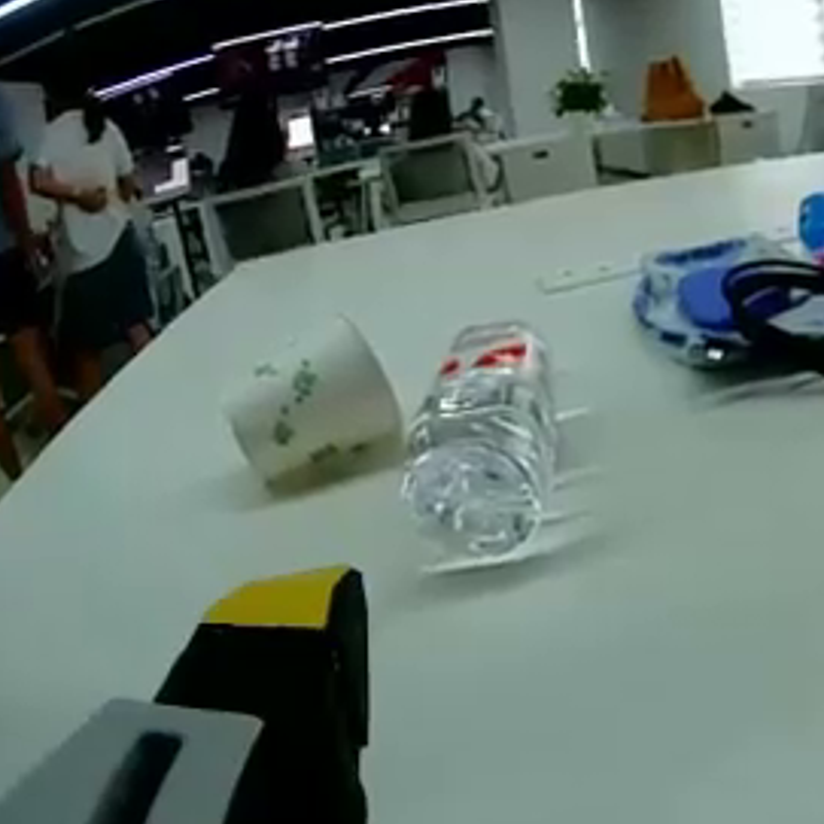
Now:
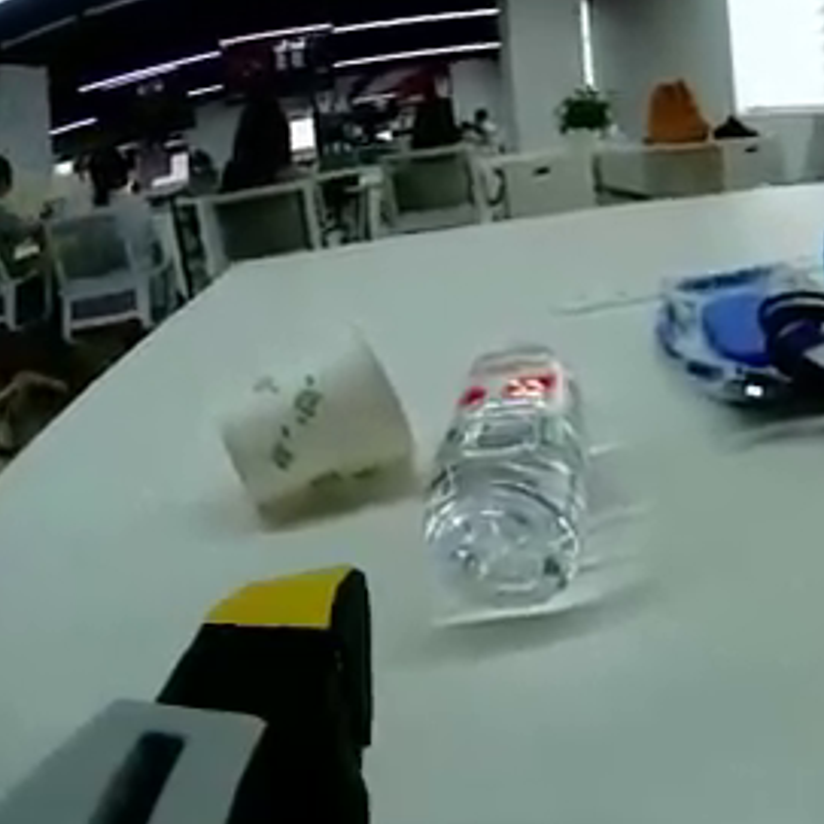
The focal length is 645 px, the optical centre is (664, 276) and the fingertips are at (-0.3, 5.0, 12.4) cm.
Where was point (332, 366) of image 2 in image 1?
[326, 349]
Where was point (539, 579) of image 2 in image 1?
[509, 530]
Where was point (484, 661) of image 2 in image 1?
[464, 603]
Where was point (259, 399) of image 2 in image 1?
[260, 383]
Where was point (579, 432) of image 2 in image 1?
[544, 397]
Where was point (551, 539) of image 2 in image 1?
[519, 494]
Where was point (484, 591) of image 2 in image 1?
[463, 542]
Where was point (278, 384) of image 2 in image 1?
[276, 368]
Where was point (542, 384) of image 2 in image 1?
[513, 354]
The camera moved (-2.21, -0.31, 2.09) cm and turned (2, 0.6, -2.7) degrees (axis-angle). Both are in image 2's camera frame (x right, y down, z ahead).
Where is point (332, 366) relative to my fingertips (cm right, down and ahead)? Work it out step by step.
Same point in image 1: (326, 349)
Lens distortion: too large to triangulate
Depth by eye ≈ 26.9 cm
Right of the camera ≈ -15.4 cm
Down from the camera ≈ 4.2 cm
From the fingertips = (right, down, depth) - fingertips = (-15.4, 4.2, 26.9) - (-0.3, 5.0, 12.4) = (-15.1, -0.8, 14.5) cm
Between the fingers? no
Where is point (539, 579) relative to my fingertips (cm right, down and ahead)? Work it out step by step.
Same point in image 1: (509, 530)
Lens distortion: noticeable, but triangulation still works here
With the camera's turn undone = (509, 530) rotated by (-2, -0.6, 2.7) degrees = (487, 549)
Disparity in x = 487 - 539 = -52 px
Pixels from centre = 487 - 664 = -177 px
Depth = (focal length * move right - pixels from centre * move ahead) / disparity = (645 * (-2.21) - (-177) * 2.09) / (-52) = (-1425.45 - (-369.93)) / (-52) = -1055.52 / (-52) = 20.3 cm
Right of the camera ≈ -4.3 cm
Down from the camera ≈ 10.4 cm
From the fingertips = (right, down, depth) - fingertips = (-4.3, 10.4, 20.3) - (-0.3, 5.0, 12.4) = (-4.0, 5.4, 7.9) cm
Between the fingers? no
